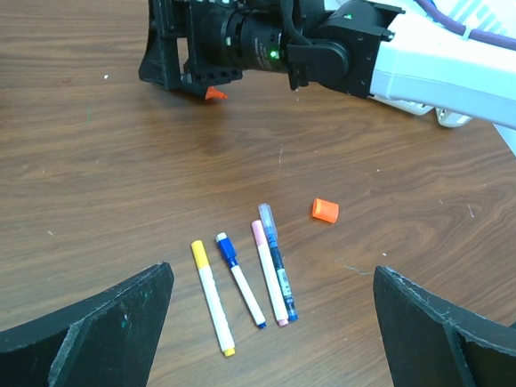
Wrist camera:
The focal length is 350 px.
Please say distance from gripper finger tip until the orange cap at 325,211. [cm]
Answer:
30.5 centimeters
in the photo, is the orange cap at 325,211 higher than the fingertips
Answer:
yes
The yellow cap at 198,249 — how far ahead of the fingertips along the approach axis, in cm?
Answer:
14.0 centimeters
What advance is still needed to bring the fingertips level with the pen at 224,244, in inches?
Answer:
5.9 inches
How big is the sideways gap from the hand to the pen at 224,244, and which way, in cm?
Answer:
left by 6.3 centimeters
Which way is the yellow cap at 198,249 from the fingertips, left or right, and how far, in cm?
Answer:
left by 8.9 centimeters
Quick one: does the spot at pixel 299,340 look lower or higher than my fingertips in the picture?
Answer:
lower
